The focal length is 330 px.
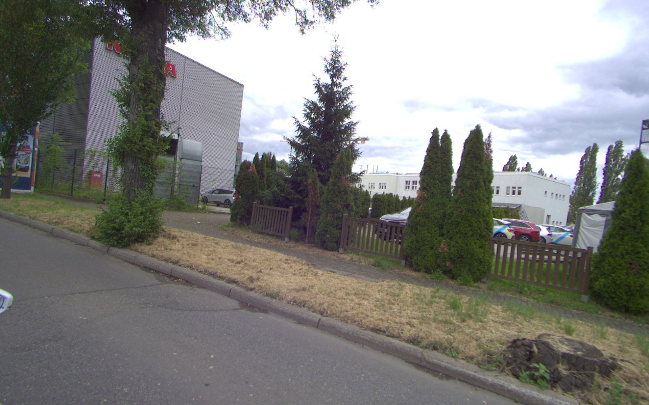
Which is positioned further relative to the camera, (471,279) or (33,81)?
(33,81)

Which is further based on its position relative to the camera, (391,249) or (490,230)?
(391,249)

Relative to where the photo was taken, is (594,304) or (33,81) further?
(33,81)

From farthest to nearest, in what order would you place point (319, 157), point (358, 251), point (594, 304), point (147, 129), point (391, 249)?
point (319, 157) > point (391, 249) > point (358, 251) > point (147, 129) > point (594, 304)

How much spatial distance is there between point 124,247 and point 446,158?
25.4 feet

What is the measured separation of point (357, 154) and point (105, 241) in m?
9.15

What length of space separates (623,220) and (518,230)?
17.8 m

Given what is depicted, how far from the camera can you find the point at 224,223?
15.3 metres

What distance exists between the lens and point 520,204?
190 ft

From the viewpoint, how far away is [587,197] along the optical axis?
76.3 meters

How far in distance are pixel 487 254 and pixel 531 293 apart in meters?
1.13

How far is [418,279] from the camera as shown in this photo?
25.5 feet

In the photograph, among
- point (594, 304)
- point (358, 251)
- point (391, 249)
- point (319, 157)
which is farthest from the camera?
point (319, 157)

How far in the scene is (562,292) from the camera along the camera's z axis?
24.0 feet

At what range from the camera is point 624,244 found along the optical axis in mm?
6375

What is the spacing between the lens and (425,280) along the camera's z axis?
7.70 meters

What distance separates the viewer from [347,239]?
9.99 metres

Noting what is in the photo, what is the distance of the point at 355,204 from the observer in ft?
41.0

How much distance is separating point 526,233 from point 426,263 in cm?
1799

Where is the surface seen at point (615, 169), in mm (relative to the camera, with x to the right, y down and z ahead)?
(63605, -8799, 73323)

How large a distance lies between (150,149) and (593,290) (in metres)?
9.88

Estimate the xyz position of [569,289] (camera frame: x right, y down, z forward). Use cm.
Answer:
(512, 158, 700)

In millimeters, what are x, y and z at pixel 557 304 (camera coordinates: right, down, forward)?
(4677, 1801, 6732)
